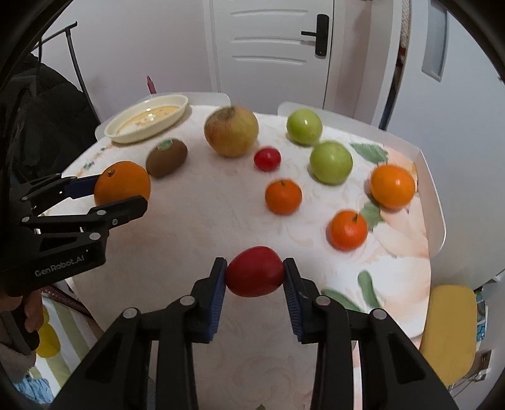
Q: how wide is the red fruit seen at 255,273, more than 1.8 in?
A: No
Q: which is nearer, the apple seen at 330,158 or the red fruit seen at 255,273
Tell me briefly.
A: The red fruit is closest.
